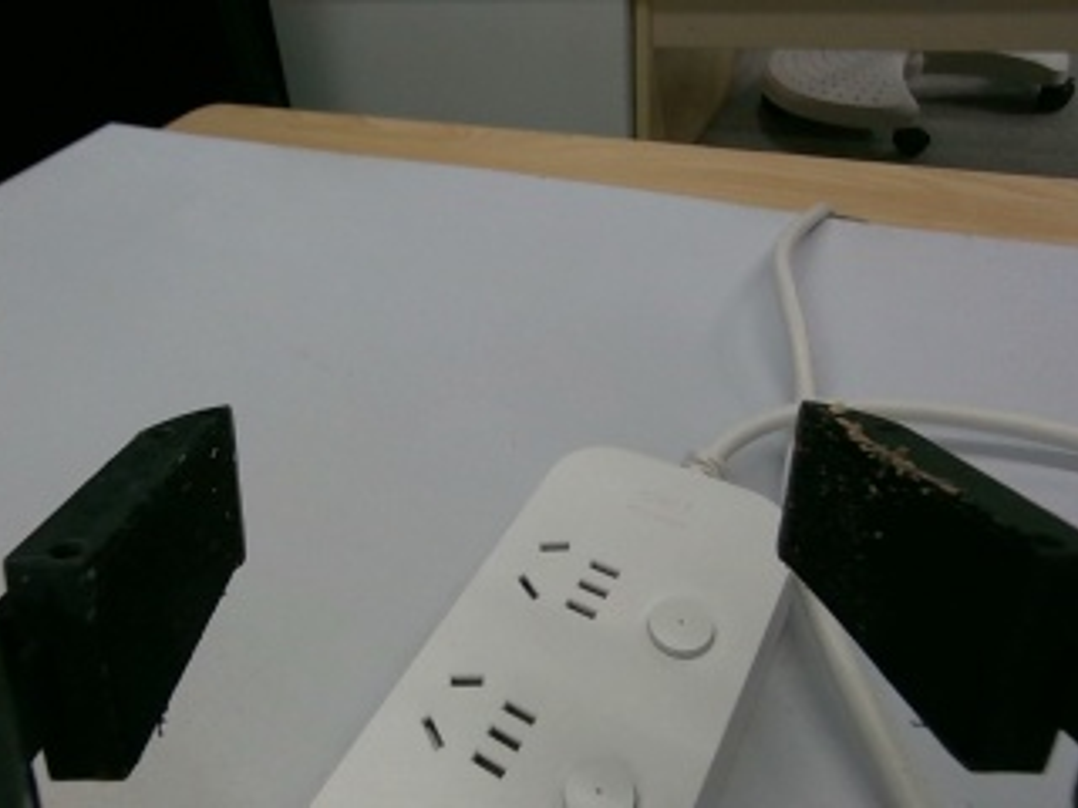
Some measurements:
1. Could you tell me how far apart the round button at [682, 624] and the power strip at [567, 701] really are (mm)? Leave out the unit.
32
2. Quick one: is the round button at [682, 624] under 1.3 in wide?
Yes
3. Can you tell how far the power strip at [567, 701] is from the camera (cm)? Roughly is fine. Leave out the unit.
16
